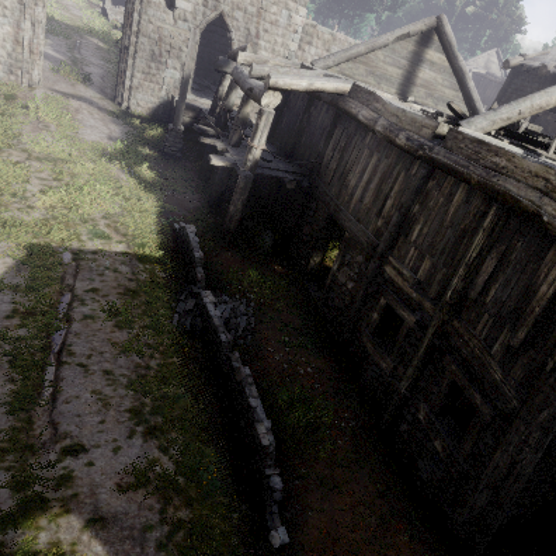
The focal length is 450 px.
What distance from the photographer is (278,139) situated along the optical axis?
17.3 meters

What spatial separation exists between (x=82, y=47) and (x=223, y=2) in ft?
40.9

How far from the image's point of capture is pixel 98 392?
26.3 ft

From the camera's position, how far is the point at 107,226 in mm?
12783

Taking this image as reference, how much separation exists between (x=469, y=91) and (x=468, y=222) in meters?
11.2

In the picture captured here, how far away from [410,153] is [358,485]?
6.92 metres

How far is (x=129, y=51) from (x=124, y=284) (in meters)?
14.6

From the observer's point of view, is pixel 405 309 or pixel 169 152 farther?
pixel 169 152

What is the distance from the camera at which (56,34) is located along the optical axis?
29.0 meters

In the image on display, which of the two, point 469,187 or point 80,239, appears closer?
point 469,187

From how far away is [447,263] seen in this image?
328 inches

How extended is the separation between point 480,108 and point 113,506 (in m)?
17.1

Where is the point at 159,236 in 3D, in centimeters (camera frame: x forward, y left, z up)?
(1307, 328, 117)

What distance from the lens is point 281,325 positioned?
11478mm

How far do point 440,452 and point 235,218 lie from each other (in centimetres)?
900

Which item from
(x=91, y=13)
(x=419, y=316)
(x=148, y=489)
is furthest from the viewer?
(x=91, y=13)

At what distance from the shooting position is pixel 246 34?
22090 mm

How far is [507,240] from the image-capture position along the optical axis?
7.09 m

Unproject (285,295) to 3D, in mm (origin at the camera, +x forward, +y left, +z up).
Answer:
(12733, -263, -496)

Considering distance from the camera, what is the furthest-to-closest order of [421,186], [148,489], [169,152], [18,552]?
[169,152], [421,186], [148,489], [18,552]

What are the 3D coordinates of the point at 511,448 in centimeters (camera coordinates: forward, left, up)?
(640, -351, -256)

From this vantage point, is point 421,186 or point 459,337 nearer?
point 459,337

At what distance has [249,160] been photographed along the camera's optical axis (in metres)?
13.1
